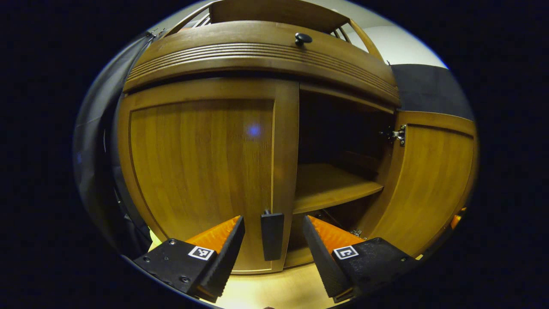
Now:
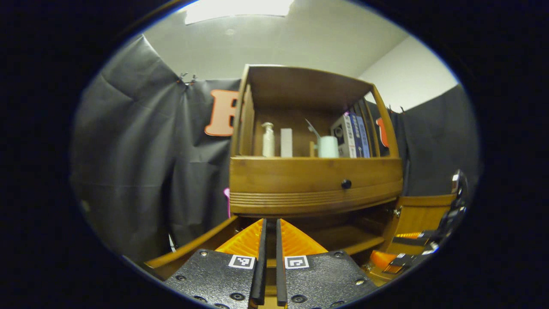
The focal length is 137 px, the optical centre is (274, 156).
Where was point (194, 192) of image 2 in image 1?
hidden
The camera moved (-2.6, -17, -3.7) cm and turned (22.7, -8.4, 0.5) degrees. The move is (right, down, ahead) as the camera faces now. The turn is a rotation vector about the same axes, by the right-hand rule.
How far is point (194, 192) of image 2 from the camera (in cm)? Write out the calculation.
Same point in image 1: hidden, so can't triangulate
Depth by eye ≈ 52.1 cm
